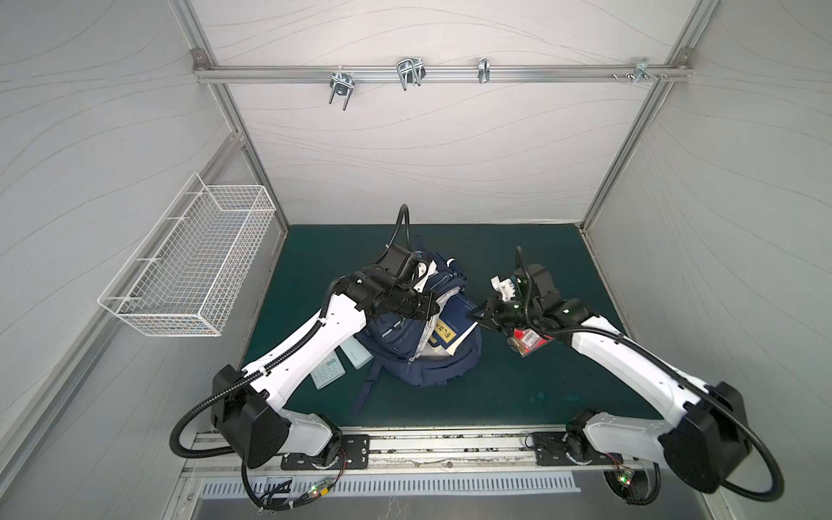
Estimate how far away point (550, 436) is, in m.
0.773
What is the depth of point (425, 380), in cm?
75.4
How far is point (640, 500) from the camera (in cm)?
68.5
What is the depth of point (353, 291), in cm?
53.2
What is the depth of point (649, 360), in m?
0.476
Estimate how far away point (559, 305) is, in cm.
63.3
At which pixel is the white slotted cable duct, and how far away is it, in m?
(461, 482), 0.720 m
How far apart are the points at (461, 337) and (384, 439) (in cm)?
32.3
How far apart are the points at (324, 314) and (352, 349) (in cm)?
45.0
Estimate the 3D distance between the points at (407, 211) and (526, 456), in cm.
64.0
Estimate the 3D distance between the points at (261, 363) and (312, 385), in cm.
46.6
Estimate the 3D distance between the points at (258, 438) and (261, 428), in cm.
1.8
